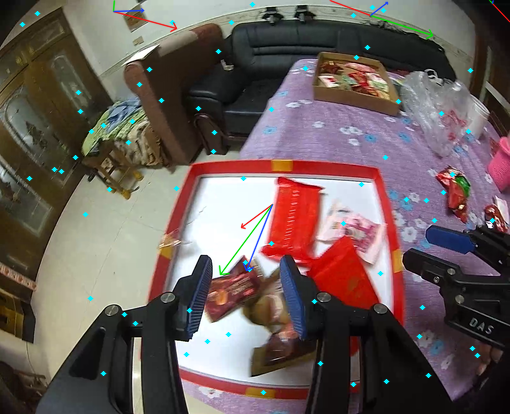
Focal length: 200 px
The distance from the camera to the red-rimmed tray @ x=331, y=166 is 0.23 metres.
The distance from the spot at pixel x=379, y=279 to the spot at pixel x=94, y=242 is 1.89 metres.
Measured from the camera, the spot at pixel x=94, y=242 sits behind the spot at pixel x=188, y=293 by 1.26 metres.
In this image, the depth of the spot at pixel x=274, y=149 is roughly 0.29 metres.
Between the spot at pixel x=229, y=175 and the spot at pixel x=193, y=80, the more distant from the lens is the spot at pixel x=193, y=80.
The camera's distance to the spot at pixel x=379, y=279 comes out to 0.17 metres.
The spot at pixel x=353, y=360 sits 0.13 metres from the camera.
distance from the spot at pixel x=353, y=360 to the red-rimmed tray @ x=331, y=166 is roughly 0.23 metres
